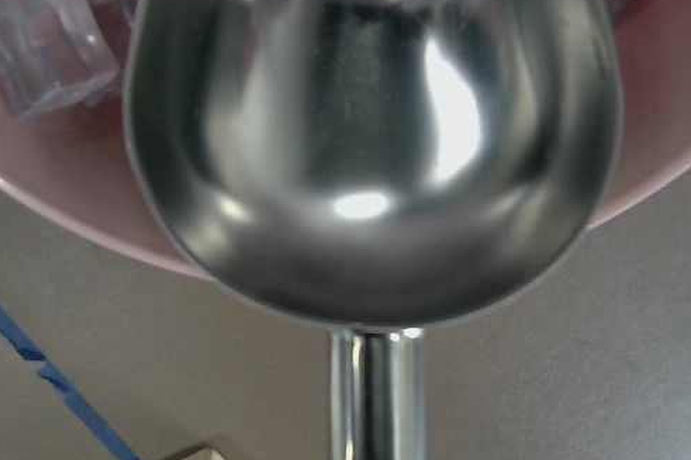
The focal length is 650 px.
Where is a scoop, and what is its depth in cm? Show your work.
Location: (375, 159)
Edges: (163, 226), (584, 226)
Size in the image = 584 − 163 = 421 px
True size ≈ 8.8 cm
Distance from the camera = focal length × true size / size in the image = 650 × 8.8 / 421 = 13.6 cm
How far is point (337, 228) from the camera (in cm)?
12.7
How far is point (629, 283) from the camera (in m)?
0.264
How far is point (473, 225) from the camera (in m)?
0.128
